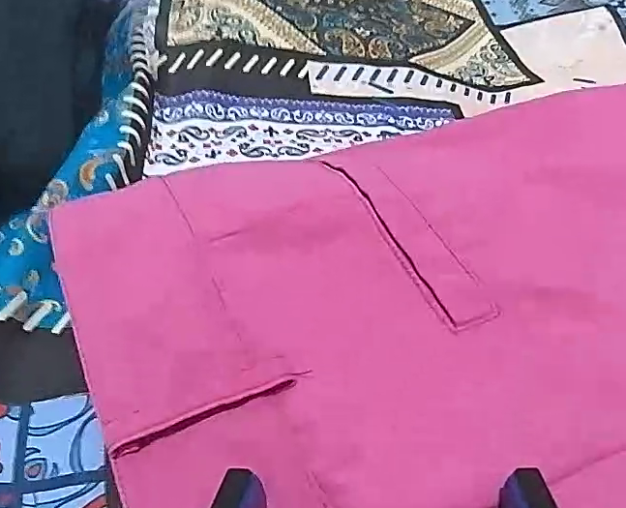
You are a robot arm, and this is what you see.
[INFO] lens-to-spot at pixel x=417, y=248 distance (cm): 18.3
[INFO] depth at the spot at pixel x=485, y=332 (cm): 15.8
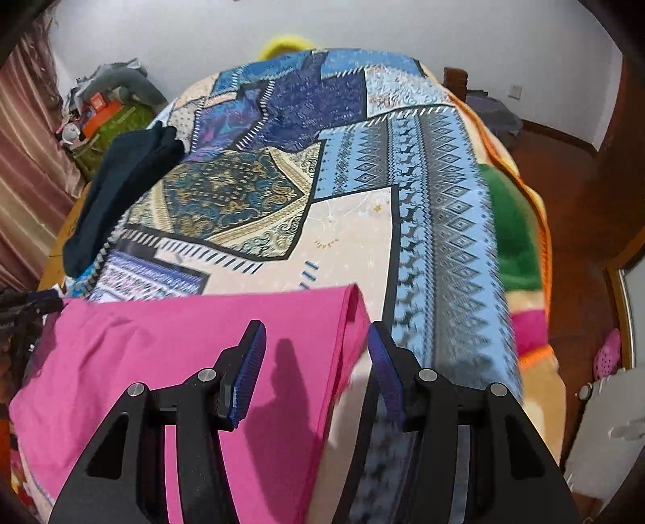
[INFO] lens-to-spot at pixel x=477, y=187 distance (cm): 17.5
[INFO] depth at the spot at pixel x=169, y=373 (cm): 14.1
